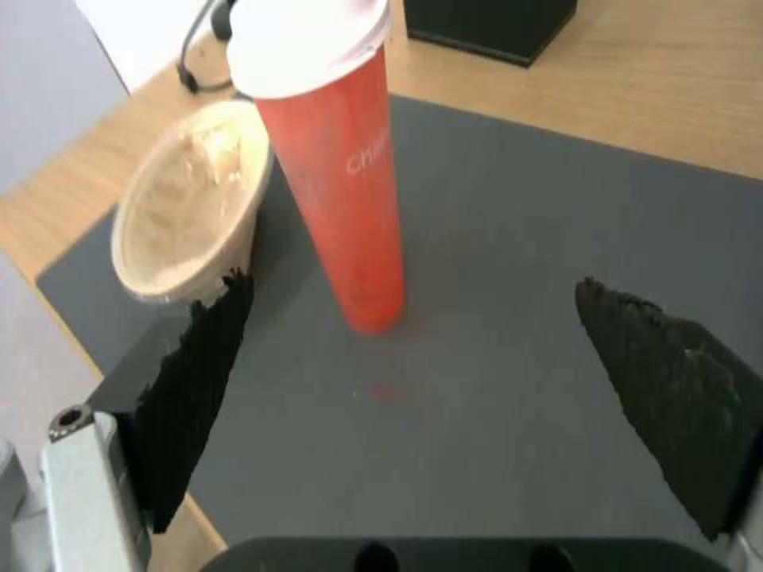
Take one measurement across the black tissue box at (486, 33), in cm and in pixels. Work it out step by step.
Physical size ≈ 20.2 cm
Edge pixels: (408, 33), (555, 33)
Size in the image = 555 - 408 = 147 px
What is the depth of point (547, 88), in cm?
44.5
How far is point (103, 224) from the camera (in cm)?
48.9
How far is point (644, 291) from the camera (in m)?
0.288
